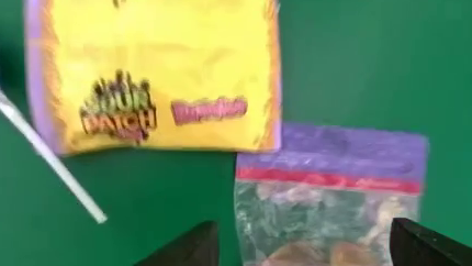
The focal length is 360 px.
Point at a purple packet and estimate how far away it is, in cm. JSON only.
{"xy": [327, 229], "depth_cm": 13.5}
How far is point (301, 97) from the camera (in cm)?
13.4
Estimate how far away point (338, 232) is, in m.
0.136
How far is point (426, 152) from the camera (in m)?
0.143
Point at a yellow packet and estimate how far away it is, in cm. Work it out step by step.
Location: (152, 67)
Edges: (25, 70), (280, 70)
Apparent span = 280 − 25 = 255 px
Real span ≈ 8.2 cm
Depth = focal length × real span / apparent span = 360 × 8.2 / 255 = 11.6 cm
